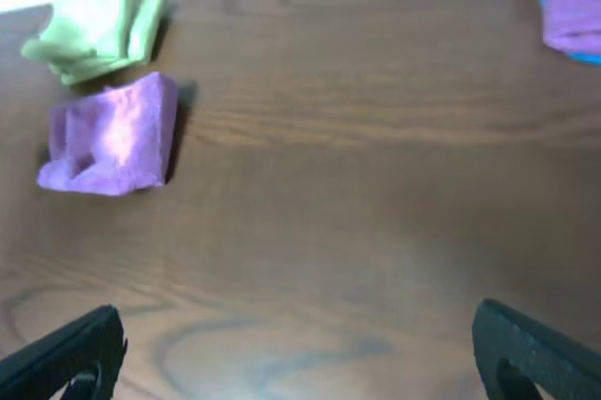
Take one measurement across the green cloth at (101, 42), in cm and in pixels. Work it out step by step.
Physical size ≈ 18.5 cm
Opposite edges: (26, 42), (153, 42)
Apparent size = 153 − 26 = 127 px
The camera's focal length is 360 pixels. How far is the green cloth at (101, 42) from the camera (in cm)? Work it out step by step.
Depth = focal length × physical size ÷ apparent size = 360 × 18.5 ÷ 127 = 52.4 cm
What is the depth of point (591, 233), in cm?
26.1
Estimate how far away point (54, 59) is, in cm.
52.0
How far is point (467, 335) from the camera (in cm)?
25.5
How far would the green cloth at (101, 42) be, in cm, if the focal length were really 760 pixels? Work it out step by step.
Depth = focal length × physical size ÷ apparent size = 760 × 18.5 ÷ 127 = 110.7 cm
